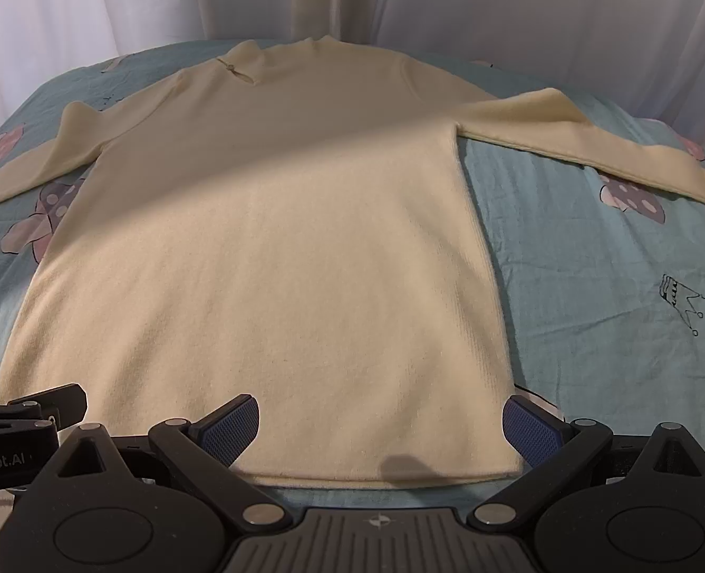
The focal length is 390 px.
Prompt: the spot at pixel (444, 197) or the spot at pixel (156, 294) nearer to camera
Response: the spot at pixel (156, 294)

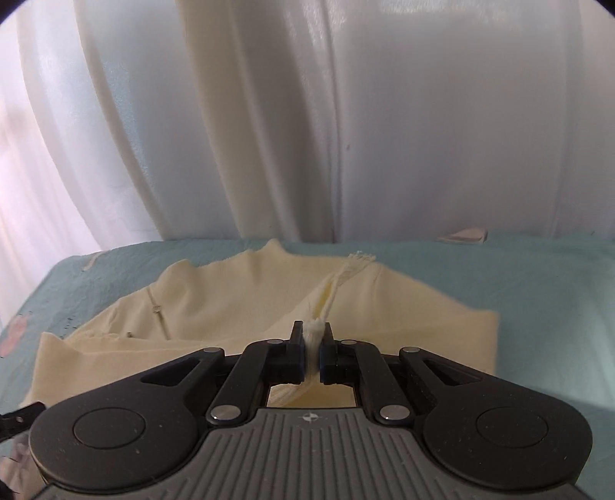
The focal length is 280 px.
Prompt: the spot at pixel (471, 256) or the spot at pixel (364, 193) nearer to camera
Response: the spot at pixel (471, 256)

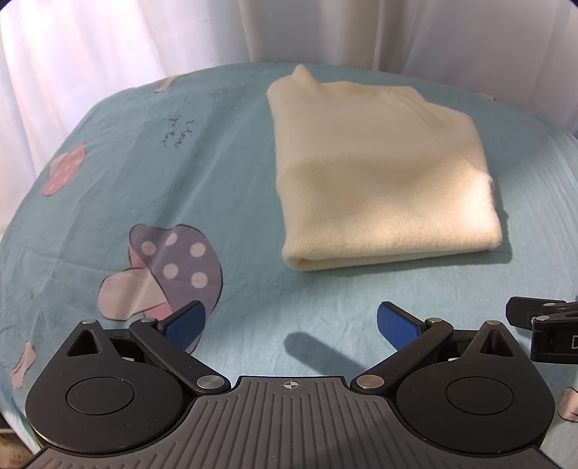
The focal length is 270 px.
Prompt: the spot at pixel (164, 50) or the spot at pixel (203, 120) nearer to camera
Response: the spot at pixel (203, 120)

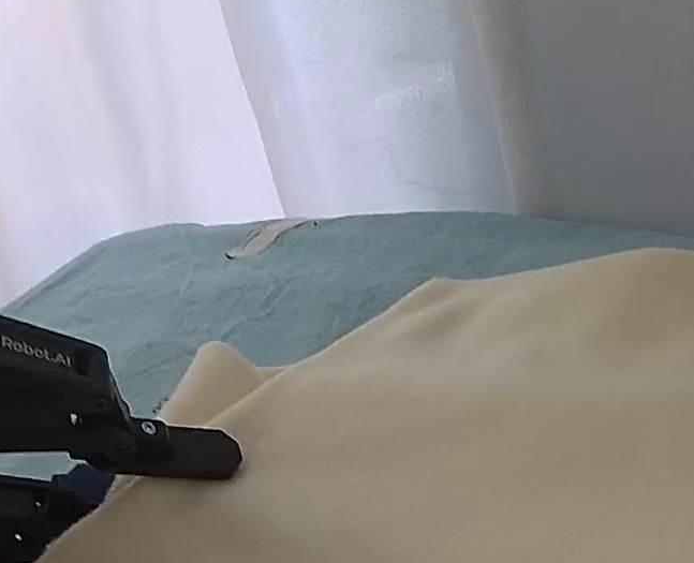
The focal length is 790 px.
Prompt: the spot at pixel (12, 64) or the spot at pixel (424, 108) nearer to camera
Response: the spot at pixel (424, 108)

